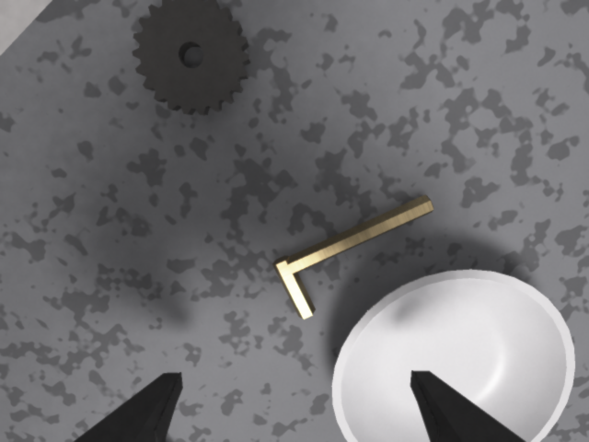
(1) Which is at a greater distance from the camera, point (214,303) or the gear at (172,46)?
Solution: point (214,303)
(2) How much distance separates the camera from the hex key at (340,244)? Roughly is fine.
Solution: 5 inches
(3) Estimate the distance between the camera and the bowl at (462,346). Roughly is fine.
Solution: 6 inches
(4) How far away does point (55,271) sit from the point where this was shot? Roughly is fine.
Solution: 5 inches
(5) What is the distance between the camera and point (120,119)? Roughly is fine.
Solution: 5 inches
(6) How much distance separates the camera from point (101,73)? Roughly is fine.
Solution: 5 inches
